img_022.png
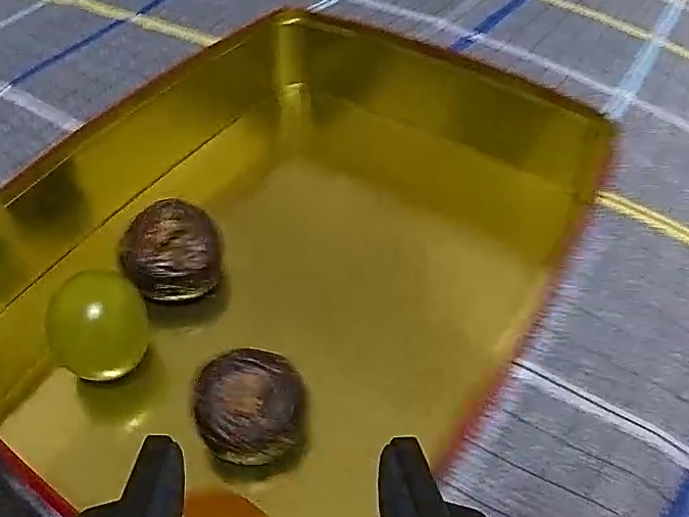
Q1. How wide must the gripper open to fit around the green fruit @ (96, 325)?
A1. about 3.5 centimeters

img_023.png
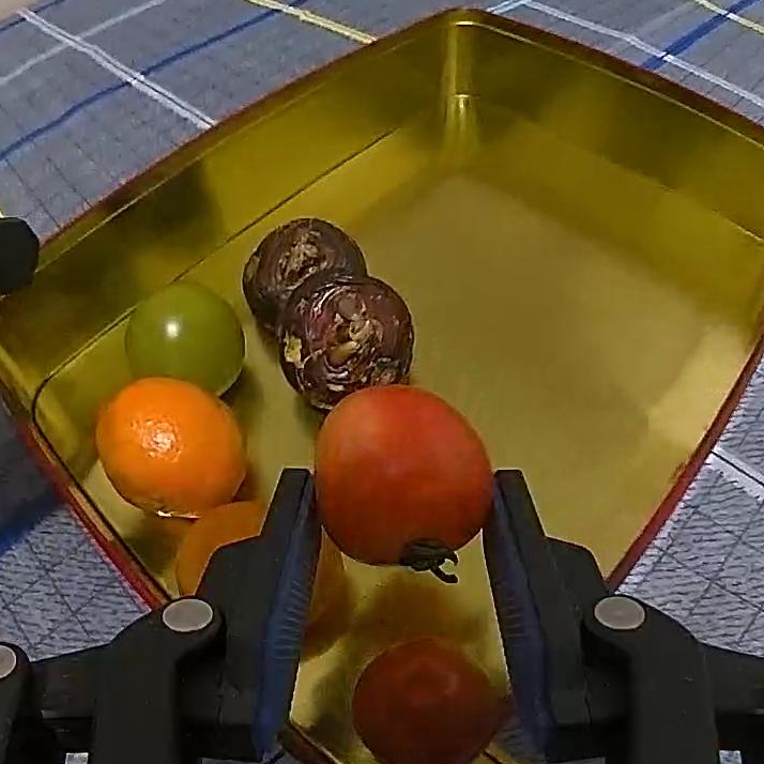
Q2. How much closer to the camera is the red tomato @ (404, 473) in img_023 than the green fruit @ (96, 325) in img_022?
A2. 9.1 centimeters

